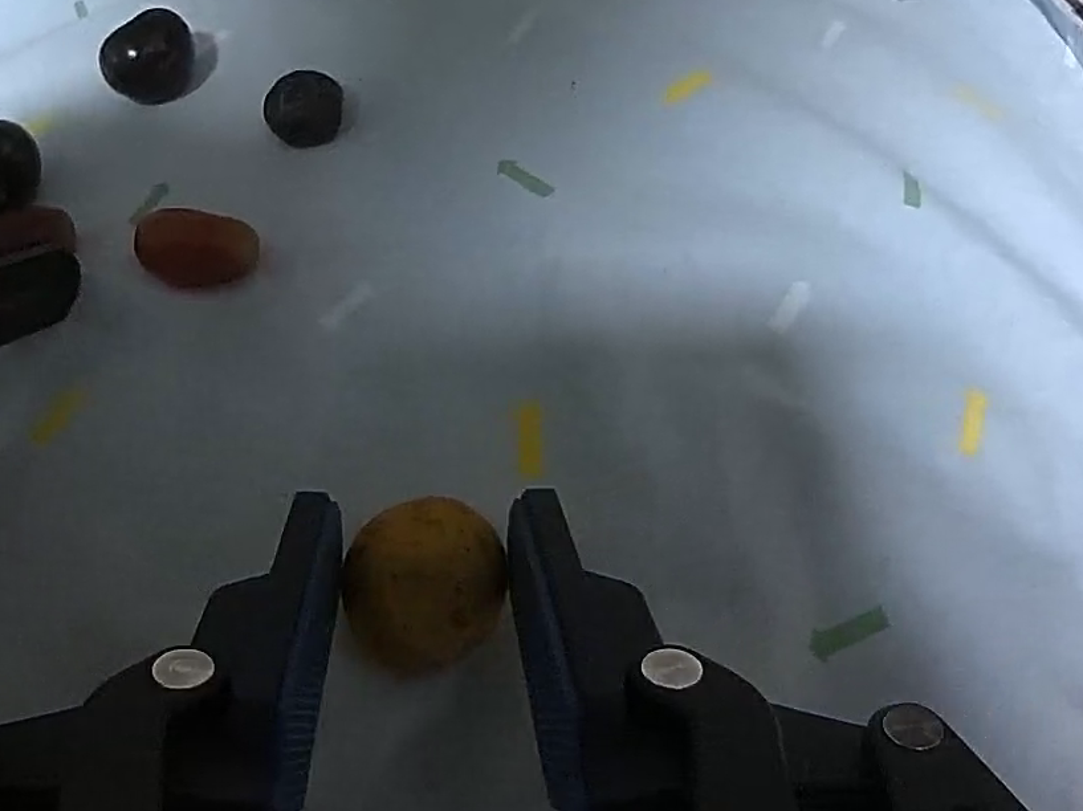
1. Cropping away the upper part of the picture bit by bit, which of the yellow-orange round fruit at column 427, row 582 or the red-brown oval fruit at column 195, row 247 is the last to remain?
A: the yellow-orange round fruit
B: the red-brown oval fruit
A: the yellow-orange round fruit
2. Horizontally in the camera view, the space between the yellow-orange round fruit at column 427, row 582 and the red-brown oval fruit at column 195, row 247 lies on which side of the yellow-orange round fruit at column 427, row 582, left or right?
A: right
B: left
B: left
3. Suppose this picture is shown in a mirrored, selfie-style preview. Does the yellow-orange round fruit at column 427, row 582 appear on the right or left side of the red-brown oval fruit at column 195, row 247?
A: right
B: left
B: left
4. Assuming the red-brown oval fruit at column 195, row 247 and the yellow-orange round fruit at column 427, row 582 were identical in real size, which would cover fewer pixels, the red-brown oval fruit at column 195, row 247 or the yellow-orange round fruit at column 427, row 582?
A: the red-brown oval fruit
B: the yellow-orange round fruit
A: the red-brown oval fruit
